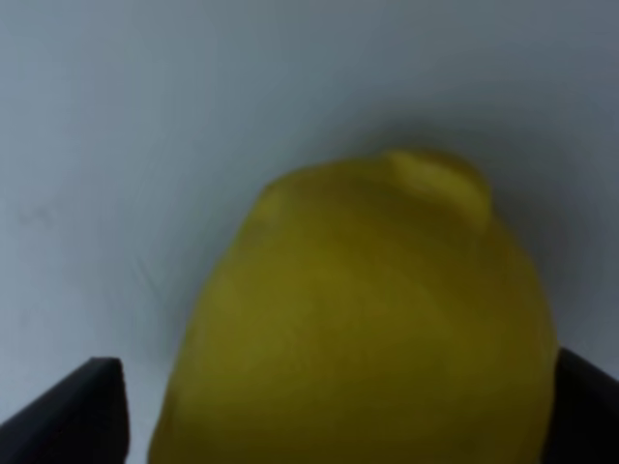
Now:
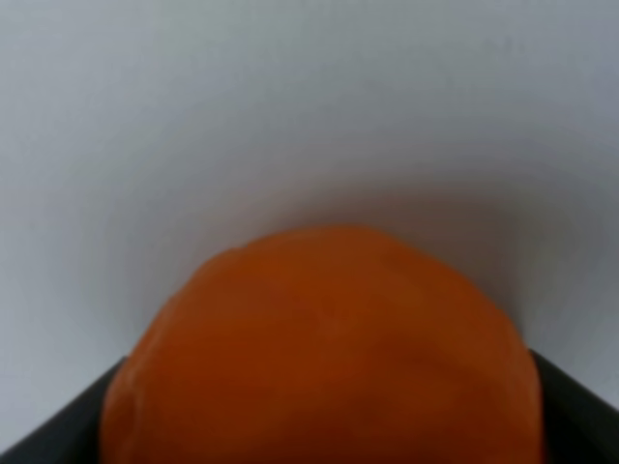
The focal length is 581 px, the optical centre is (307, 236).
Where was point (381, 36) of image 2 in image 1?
out of view
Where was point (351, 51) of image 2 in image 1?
out of view
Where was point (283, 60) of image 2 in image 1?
out of view
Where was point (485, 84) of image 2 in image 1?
out of view
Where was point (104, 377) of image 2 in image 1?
on the gripper
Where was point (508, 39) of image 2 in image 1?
out of view
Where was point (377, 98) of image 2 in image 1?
out of view
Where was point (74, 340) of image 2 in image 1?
out of view
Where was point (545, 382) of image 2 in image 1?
on the gripper
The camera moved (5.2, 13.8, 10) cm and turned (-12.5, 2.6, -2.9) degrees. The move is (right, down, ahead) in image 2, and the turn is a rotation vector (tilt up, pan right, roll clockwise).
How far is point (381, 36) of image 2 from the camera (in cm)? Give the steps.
Match in image 1: out of view, so can't triangulate
Depth by eye ≈ 9.7 cm
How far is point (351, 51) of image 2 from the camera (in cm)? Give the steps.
Match in image 1: out of view, so can't triangulate
Depth by eye ≈ 9.8 cm
